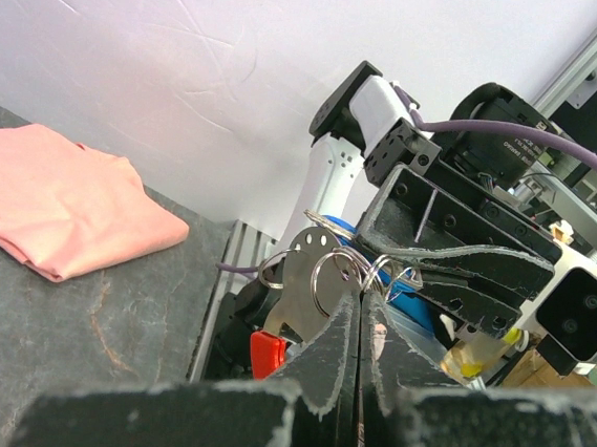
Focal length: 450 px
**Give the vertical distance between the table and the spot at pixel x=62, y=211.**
0.019 m.

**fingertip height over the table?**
0.336 m.

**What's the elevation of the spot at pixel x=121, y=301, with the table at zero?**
0.000 m.

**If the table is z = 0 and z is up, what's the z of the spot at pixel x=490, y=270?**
0.351 m.

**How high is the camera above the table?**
0.405 m.

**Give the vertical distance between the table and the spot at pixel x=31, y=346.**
0.000 m.

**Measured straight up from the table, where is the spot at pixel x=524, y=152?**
0.401 m.

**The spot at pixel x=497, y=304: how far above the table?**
0.337 m.

